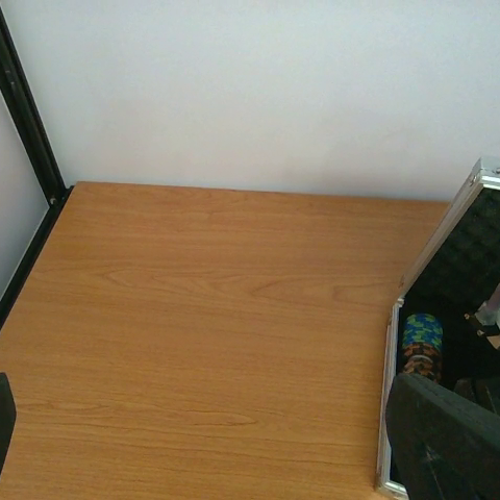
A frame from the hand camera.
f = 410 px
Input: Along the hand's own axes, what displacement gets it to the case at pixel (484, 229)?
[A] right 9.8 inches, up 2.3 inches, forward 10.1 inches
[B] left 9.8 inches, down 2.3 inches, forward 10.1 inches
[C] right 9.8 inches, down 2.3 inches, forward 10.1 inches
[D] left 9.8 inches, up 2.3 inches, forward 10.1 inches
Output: [C] right 9.8 inches, down 2.3 inches, forward 10.1 inches
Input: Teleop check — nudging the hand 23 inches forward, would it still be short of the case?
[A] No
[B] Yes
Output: [A] No
